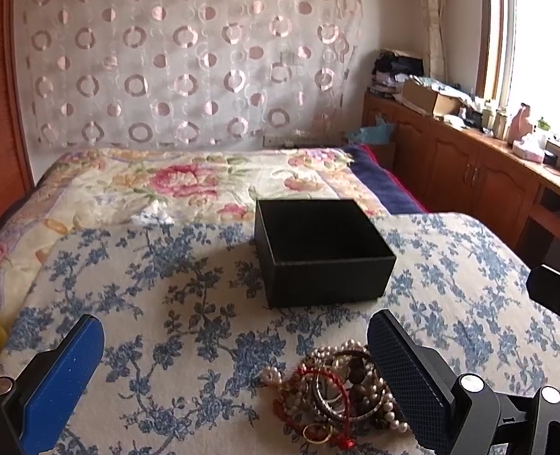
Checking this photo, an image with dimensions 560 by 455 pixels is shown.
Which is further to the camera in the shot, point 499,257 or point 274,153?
point 274,153

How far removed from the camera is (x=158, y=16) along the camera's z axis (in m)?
1.610

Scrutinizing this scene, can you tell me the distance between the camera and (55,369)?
0.067 meters

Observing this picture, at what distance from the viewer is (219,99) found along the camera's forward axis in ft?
6.597

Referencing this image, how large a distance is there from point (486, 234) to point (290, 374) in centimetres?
43.5

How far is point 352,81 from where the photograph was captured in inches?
85.48

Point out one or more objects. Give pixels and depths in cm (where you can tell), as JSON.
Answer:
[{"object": "black box", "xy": [322, 255]}, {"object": "bed", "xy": [184, 297], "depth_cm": 32.0}]

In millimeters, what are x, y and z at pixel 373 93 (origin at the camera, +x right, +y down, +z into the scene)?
(701, -957, 2186)

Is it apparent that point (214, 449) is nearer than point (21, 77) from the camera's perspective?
Yes

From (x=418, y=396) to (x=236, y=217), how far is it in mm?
935

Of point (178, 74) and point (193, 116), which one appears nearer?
point (178, 74)

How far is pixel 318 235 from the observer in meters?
0.423

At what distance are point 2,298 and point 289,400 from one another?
0.648 meters

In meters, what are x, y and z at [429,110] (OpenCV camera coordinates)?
(0.884, -0.663, 1.689)

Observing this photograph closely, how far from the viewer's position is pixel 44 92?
1.597 metres

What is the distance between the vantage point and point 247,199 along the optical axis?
113.4 cm

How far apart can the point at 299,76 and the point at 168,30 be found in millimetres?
910

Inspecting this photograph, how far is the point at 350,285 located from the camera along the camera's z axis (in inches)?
12.64
